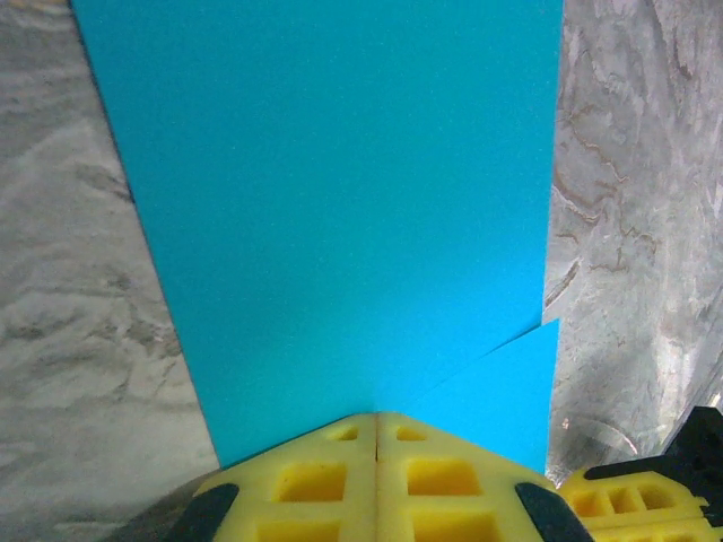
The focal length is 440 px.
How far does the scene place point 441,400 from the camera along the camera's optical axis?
0.109 metres

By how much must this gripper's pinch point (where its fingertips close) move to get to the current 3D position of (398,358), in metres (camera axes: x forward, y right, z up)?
(0.002, 0.005, 0.017)

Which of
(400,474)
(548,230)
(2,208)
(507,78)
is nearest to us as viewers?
(2,208)

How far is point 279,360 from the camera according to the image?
2.90 inches

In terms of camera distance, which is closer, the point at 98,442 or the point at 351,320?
the point at 98,442

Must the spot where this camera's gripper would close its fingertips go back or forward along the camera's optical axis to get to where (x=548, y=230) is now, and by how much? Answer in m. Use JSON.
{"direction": "forward", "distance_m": 0.040}

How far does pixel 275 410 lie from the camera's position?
2.97 inches

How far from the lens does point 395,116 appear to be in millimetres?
80

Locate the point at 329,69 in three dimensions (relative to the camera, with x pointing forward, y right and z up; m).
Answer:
(0.068, -0.006, 0.031)

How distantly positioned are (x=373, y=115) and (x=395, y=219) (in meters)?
0.020

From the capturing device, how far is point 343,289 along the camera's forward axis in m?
0.080

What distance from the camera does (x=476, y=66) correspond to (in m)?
0.092

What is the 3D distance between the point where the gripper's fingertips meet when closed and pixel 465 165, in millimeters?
62

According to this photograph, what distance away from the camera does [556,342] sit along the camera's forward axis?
15.4cm

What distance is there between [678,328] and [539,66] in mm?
274

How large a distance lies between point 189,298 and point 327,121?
0.034 meters

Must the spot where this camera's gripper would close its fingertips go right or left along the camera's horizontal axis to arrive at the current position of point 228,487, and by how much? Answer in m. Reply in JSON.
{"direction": "left", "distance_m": 0.021}

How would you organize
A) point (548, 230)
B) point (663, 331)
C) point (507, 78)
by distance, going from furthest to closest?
point (663, 331)
point (548, 230)
point (507, 78)

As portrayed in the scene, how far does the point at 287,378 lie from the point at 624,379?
0.219 metres

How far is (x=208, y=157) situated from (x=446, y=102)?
0.051 metres

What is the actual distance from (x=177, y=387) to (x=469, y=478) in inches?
1.80

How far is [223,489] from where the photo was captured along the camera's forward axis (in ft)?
0.204

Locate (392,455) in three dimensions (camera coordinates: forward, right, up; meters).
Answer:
(0.071, 0.004, -0.029)

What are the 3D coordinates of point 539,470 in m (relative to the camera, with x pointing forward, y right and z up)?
(0.166, 0.065, -0.075)

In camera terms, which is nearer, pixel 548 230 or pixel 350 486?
pixel 350 486

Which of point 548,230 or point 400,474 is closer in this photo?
point 400,474

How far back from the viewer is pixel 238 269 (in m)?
0.065
